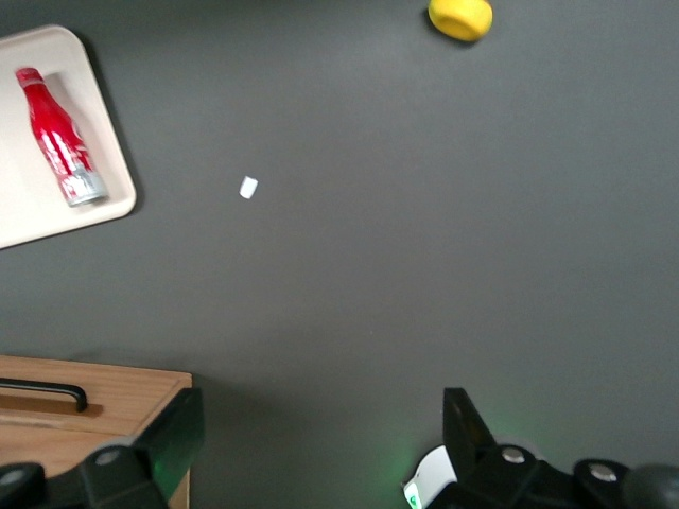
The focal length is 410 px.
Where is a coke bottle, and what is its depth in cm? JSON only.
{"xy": [63, 139], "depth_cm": 56.0}
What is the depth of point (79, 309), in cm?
64.3
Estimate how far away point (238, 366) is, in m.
0.66
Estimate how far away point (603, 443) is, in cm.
69.6
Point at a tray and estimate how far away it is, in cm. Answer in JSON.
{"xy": [28, 207], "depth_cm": 61.3}
